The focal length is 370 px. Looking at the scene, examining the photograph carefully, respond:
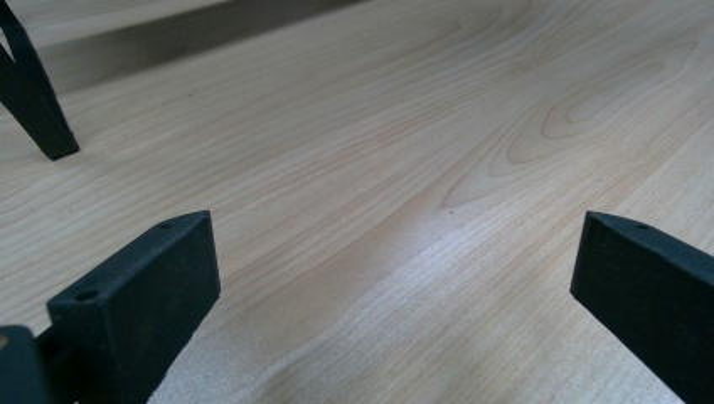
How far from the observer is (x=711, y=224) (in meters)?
0.126

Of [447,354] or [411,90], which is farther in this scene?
[411,90]

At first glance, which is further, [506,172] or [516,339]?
[506,172]

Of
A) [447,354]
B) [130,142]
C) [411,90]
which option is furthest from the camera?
[411,90]

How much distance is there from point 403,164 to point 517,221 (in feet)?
0.155

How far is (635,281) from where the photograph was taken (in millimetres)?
67

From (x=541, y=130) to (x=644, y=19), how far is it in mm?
158

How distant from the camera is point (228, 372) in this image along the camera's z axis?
9.3 centimetres

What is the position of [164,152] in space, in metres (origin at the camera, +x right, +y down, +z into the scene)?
(-0.078, -0.020, 0.149)

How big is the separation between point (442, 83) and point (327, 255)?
0.116 meters

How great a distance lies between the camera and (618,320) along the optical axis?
0.072 m

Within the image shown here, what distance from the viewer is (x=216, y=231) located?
12.3 centimetres

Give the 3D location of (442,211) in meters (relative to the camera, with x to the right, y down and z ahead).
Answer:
(0.031, 0.003, 0.129)

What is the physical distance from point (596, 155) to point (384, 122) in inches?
3.51

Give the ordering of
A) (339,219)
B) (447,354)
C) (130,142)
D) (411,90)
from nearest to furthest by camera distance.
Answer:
1. (447,354)
2. (339,219)
3. (130,142)
4. (411,90)

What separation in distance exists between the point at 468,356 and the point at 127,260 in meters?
0.083

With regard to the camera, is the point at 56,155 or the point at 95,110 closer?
the point at 56,155

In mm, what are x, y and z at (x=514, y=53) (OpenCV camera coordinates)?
(91, -85, 206)

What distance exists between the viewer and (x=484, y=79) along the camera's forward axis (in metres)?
0.187

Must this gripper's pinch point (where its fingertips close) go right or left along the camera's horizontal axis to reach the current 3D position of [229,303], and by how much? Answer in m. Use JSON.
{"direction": "left", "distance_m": 0.047}

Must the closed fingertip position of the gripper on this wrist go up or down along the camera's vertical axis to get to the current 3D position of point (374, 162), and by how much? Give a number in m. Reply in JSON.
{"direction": "up", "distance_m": 0.022}

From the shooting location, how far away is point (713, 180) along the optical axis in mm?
140

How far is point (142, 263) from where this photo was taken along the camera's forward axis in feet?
0.200

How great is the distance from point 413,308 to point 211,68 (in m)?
0.165

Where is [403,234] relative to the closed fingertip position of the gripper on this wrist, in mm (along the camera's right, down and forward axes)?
(6, 4, 10)

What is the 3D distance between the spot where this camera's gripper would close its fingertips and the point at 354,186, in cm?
3.0

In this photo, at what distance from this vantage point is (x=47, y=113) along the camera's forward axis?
0.136 metres
